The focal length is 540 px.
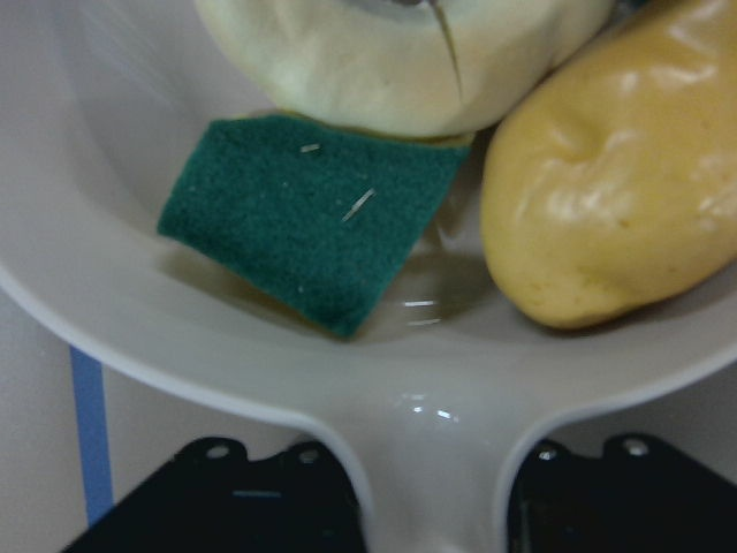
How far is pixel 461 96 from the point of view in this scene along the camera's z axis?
137 mm

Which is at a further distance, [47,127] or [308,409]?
[47,127]

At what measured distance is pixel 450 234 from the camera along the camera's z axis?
16.9cm

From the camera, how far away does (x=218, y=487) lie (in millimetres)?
96

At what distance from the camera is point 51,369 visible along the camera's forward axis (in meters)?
0.176

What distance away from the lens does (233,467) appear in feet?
0.333

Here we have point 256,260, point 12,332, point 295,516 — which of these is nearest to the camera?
point 295,516

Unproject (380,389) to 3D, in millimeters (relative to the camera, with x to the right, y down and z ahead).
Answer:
(1, 29, 135)

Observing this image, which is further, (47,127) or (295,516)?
(47,127)

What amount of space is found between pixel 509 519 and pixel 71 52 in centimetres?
16.6

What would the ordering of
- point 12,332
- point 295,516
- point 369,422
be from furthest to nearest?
point 12,332, point 369,422, point 295,516

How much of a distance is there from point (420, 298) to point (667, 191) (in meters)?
0.076

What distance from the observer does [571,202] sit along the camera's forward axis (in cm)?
12.9

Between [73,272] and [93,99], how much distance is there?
55mm

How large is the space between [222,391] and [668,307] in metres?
0.118

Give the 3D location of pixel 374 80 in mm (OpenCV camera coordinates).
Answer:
(-1, -49, 135)

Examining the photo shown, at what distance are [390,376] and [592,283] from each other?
56 millimetres

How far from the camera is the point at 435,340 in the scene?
0.158 meters

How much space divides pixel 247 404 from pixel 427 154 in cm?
8.0

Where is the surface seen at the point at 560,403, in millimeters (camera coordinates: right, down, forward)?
(43, 31, 128)

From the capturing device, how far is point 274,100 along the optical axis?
5.75 inches

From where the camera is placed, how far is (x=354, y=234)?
14.9 cm
